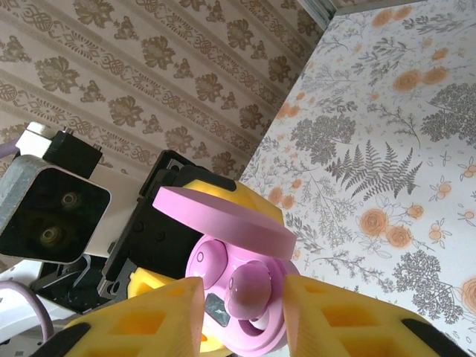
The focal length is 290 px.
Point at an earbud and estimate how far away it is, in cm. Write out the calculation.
Position in the image: (248, 291)
Edges: (241, 319), (257, 262)
Apparent span = sqrt((257 - 241)^2 + (319 - 262)^2) = 59 px
Physical span: about 2.0 cm
Depth = focal length * physical span / apparent span = 290 * 2.0 / 59 = 9.8 cm
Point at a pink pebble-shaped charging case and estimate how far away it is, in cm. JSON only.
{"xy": [236, 239], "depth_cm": 8.1}
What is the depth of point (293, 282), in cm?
8.2
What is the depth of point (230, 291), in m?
0.101
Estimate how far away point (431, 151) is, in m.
0.393
